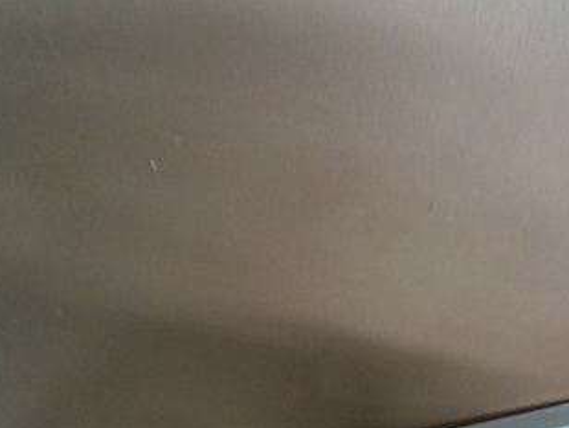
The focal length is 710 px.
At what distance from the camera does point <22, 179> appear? 18.7 cm
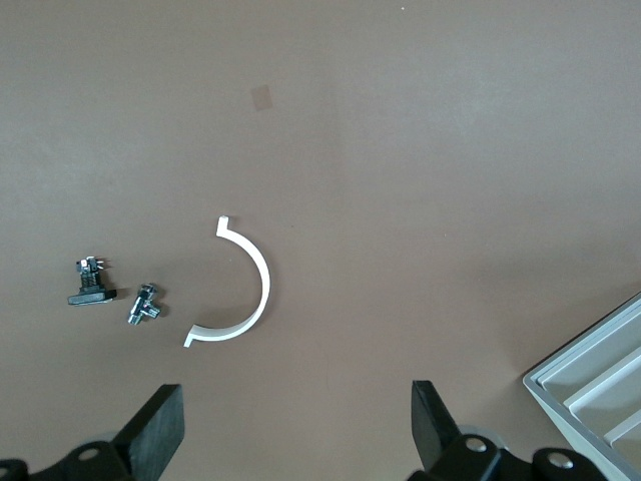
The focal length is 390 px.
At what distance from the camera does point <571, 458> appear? 9.4 cm
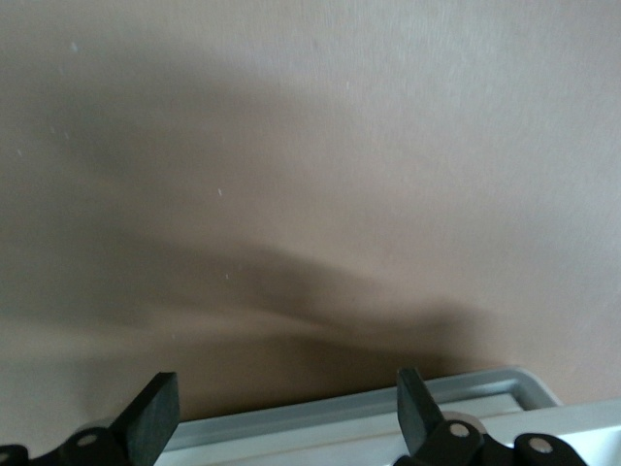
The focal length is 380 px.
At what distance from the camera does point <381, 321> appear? 21.5 cm
